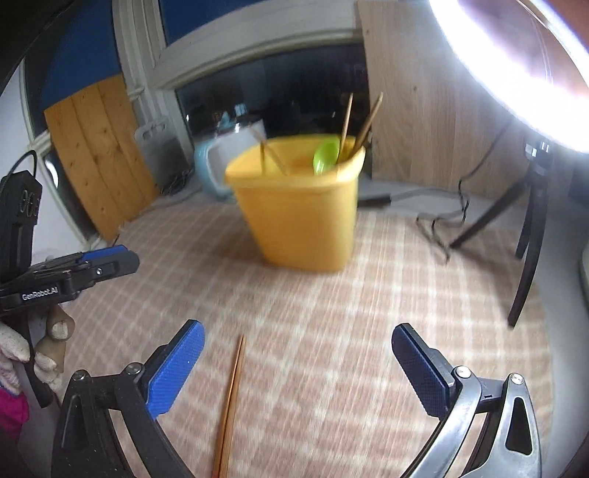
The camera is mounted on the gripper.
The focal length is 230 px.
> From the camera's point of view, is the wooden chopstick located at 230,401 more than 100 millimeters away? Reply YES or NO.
YES
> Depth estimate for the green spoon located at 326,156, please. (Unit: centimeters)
~23 centimeters
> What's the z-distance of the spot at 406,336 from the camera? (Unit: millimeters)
~89 millimeters
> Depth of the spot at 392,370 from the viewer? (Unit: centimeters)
~19 centimeters
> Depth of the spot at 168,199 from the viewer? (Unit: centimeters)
~57 centimeters
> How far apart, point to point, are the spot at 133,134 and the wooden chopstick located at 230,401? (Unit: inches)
~28 inches
